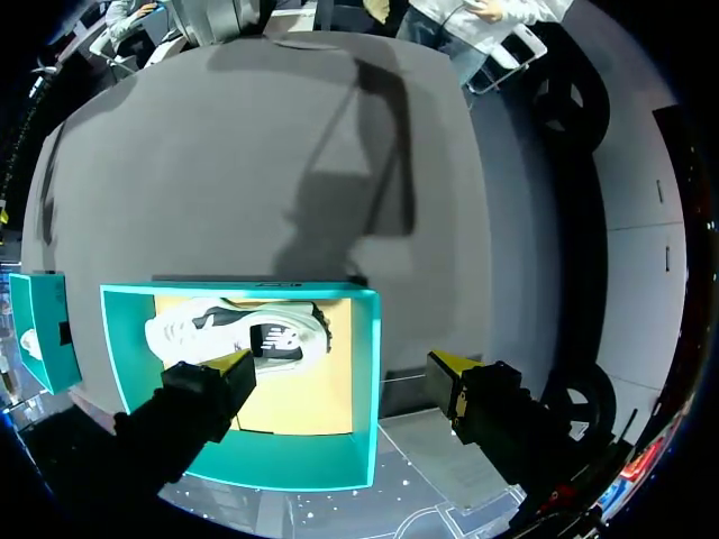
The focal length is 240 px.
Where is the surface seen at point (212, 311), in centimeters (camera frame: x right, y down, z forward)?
(-18.9, 5.9, 28.2)

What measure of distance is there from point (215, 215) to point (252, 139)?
148mm

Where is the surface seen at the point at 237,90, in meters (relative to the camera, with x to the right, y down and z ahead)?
(-0.232, -0.364, 0.341)

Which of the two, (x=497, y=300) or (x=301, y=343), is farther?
(x=497, y=300)

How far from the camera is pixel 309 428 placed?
0.35 m

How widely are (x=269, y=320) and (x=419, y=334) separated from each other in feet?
0.84

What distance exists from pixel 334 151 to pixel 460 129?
28.7cm

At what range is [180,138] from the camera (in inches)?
12.82

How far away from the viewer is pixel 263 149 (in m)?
0.35

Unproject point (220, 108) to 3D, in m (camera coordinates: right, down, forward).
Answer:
(-0.258, -0.317, 0.337)

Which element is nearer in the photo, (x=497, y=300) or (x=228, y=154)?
(x=228, y=154)

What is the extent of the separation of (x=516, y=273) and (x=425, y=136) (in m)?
1.37

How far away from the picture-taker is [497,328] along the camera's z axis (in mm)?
1300

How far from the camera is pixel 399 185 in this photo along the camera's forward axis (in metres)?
0.39

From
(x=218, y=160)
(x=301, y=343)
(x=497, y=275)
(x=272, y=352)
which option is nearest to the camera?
(x=301, y=343)

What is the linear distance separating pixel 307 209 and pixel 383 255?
144mm

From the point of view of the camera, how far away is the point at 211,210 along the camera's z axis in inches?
13.43

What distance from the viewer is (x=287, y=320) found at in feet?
0.88

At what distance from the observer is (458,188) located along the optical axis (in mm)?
410

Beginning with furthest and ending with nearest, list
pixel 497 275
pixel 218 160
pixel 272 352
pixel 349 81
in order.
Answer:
pixel 497 275 > pixel 349 81 > pixel 218 160 > pixel 272 352

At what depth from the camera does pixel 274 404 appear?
1.139 feet

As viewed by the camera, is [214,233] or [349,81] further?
[349,81]

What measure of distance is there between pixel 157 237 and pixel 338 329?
0.37m
